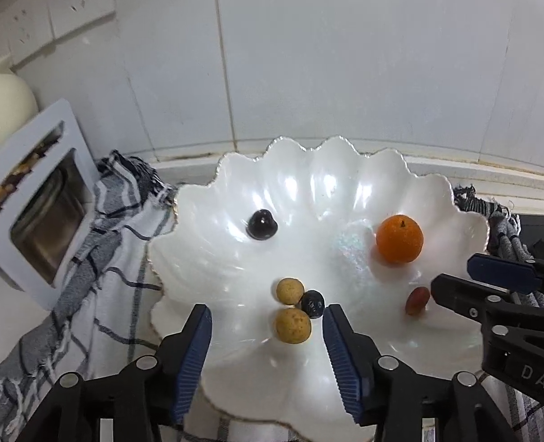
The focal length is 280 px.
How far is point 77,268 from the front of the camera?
23.0 centimetres

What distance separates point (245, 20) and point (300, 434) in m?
0.322

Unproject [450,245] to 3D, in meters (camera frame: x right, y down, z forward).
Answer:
(0.171, 0.020, 0.224)

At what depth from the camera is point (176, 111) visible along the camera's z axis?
285 mm

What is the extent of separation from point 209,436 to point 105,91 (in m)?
0.359

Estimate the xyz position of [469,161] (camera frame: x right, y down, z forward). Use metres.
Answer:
(0.282, -0.091, 0.316)

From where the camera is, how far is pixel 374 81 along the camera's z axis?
25.8 centimetres

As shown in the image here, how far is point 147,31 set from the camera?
0.700 ft

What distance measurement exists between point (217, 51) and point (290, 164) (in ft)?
0.472

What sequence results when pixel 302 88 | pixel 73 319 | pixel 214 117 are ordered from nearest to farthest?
pixel 73 319
pixel 302 88
pixel 214 117

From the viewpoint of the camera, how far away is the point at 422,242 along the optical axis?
0.232 meters

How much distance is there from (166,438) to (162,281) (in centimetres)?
12.1

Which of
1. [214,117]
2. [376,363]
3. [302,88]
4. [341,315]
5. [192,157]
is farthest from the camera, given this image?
[192,157]

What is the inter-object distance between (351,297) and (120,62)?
1.106 ft

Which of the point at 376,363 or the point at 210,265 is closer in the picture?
the point at 376,363

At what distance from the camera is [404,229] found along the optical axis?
229mm

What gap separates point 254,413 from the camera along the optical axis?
0.382ft

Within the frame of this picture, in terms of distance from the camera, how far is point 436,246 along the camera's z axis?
0.774 ft

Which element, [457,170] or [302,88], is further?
[457,170]

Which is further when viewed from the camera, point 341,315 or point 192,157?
point 192,157

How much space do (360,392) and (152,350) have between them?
0.193 meters

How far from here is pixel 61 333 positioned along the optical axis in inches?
7.55

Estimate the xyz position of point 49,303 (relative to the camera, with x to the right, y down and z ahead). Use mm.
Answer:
(-221, 77, 198)
